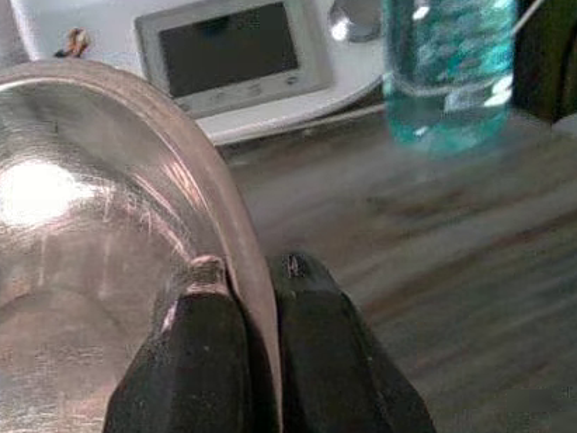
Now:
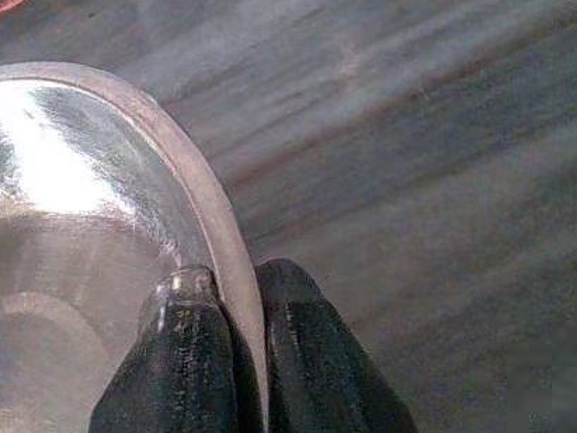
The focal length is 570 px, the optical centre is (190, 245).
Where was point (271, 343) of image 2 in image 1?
on the gripper
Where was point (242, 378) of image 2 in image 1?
on the gripper
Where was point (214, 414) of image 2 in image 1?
on the gripper
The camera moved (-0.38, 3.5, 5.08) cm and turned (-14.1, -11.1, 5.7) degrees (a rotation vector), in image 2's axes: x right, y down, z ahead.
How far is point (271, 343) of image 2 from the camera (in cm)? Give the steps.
In image 1: it moves with the camera, so can't triangulate
Depth ≈ 7.5 cm
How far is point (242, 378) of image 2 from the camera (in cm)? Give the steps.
In image 1: it moves with the camera, so can't triangulate
Depth ≈ 7.4 cm
